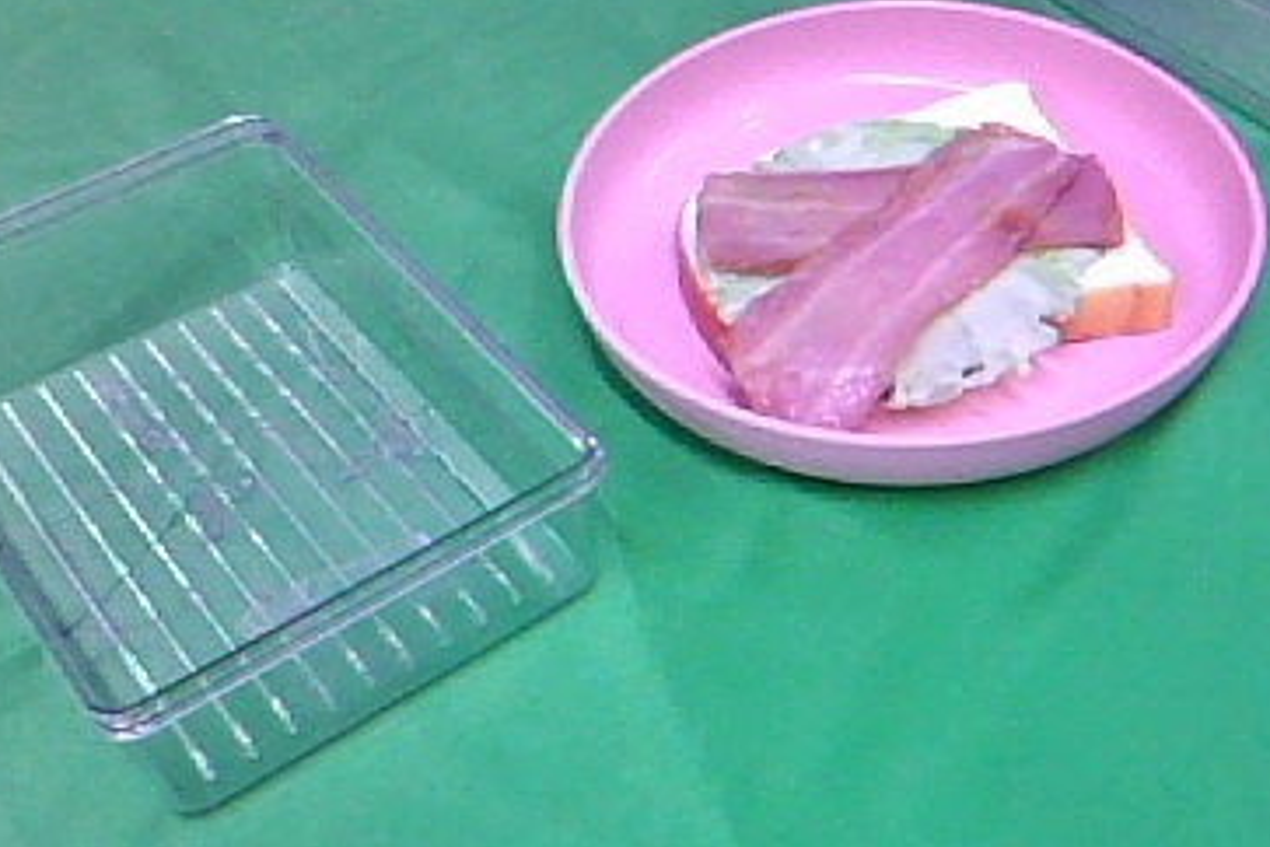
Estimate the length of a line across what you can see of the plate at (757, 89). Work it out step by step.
Real size ≈ 20.7 cm
Opposite edges: (561, 243), (1264, 243)
Size in pixels = 1264 - 561 = 703 px
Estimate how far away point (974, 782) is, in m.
0.42
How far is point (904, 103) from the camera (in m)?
0.58
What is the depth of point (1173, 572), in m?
0.46
